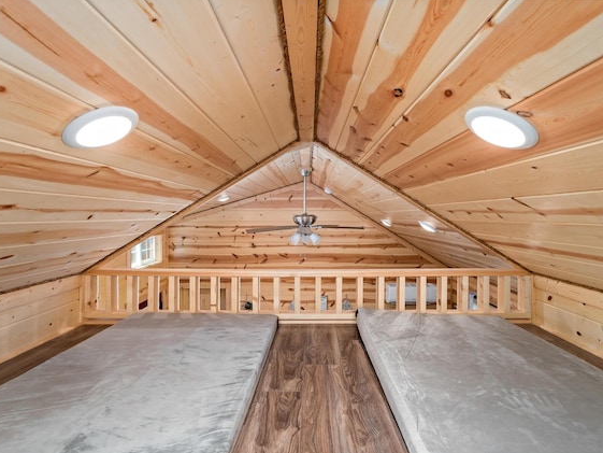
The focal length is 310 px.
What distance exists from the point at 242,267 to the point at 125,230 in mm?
3473

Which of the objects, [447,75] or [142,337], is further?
[142,337]

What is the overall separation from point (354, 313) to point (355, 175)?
4.49 ft

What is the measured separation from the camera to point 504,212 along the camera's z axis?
1.81 meters

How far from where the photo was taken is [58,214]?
1.61 m

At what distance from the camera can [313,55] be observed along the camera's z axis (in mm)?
1219

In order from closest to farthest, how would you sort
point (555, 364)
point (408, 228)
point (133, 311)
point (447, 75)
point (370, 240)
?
point (447, 75) → point (555, 364) → point (133, 311) → point (408, 228) → point (370, 240)

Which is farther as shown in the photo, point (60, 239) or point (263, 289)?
point (263, 289)

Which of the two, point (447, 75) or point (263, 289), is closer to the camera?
point (447, 75)

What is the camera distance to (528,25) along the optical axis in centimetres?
69

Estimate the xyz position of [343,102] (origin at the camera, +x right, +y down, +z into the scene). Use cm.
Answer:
(22, -63, 156)

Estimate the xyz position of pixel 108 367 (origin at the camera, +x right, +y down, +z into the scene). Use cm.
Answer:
(-114, 83, 187)

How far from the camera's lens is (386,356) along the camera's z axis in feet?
6.30

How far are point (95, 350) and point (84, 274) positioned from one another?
1.09 metres

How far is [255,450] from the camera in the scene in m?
1.35

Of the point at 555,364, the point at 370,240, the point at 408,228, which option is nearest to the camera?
the point at 555,364

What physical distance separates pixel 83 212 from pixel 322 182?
3437 mm

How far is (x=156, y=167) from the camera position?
1.69m

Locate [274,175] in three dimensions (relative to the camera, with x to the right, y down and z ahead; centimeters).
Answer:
(-35, -67, 410)

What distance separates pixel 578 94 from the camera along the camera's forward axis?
0.80m

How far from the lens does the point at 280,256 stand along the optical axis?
599 cm

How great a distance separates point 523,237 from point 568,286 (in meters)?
0.79

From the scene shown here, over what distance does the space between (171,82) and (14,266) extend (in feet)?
5.51
